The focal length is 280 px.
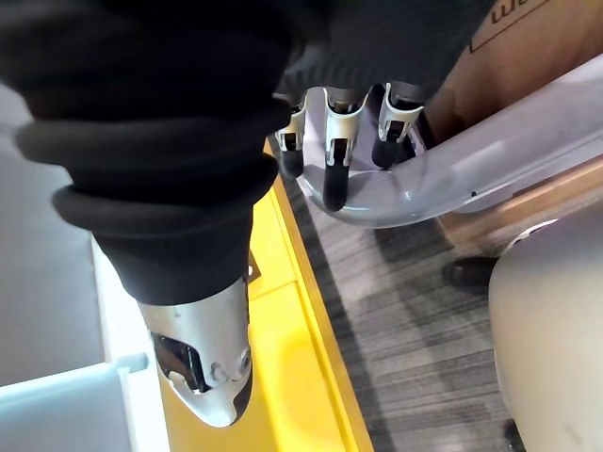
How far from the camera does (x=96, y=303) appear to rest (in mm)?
894

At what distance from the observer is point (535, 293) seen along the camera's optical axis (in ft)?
0.382

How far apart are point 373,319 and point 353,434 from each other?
246mm

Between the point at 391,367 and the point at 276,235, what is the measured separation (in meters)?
0.373

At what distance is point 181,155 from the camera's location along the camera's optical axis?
45 millimetres

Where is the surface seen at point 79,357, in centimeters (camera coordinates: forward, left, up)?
(80.5, 60.8, -34.1)

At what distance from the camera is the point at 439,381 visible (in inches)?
22.04

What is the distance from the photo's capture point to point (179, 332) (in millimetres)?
64

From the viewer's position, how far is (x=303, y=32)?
0.157ft

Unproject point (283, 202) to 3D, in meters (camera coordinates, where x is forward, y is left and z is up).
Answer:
(0.566, 0.024, 0.066)

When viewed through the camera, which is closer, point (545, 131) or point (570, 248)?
point (570, 248)

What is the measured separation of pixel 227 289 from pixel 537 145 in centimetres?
14.6

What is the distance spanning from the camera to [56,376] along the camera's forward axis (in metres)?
0.749

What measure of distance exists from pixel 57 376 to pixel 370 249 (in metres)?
0.875

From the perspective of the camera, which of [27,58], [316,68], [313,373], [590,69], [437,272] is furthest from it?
[437,272]

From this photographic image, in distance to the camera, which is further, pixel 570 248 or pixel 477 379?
pixel 477 379

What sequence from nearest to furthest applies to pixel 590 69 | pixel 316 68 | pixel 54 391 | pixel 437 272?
1. pixel 316 68
2. pixel 590 69
3. pixel 437 272
4. pixel 54 391

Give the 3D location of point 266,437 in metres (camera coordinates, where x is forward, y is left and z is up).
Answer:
(0.503, 0.051, -0.352)

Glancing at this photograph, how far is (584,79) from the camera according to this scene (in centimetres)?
11.6

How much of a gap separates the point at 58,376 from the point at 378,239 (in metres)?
0.896

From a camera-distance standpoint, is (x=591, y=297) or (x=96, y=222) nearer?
(x=96, y=222)

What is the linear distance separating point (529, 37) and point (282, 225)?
430mm

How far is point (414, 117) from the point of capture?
4.52 inches
